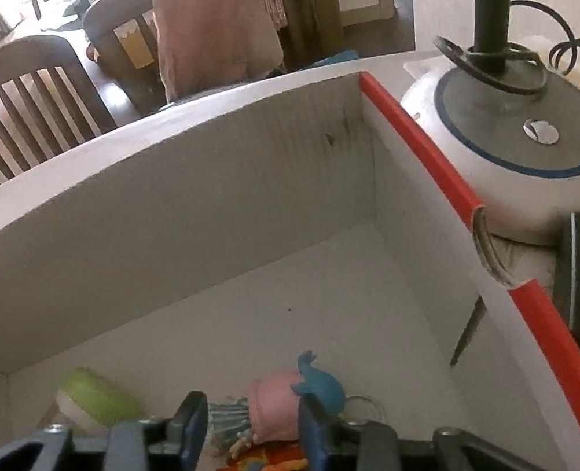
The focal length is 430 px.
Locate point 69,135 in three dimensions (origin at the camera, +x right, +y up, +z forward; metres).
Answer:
(-0.445, 0.221, 0.798)

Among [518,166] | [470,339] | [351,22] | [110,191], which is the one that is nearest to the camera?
[470,339]

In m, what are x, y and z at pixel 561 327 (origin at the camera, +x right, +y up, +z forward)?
(0.075, -0.022, 0.099)

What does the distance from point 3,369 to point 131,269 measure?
126 mm

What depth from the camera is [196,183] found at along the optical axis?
0.641 feet

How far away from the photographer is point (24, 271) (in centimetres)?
19.3

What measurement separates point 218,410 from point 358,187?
133 mm

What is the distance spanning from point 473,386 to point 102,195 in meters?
0.184

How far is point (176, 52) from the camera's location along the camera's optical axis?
72.3 cm

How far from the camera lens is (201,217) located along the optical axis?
212 millimetres

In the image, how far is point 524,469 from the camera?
0.065 m

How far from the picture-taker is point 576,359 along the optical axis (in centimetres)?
9.3

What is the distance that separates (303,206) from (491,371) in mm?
125

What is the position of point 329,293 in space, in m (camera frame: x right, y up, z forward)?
(0.022, -0.031, 0.235)

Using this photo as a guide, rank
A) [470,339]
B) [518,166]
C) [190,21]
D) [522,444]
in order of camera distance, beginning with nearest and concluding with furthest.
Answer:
[522,444] → [470,339] → [518,166] → [190,21]

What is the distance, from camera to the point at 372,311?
22.4 centimetres

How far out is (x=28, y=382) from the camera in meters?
0.236

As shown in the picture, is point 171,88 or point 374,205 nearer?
point 374,205

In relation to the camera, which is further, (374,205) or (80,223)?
(374,205)

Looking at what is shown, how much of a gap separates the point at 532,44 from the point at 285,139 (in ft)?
0.984

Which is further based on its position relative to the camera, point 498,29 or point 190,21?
point 190,21

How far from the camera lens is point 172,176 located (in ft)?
0.618

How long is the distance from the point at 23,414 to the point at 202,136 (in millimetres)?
208
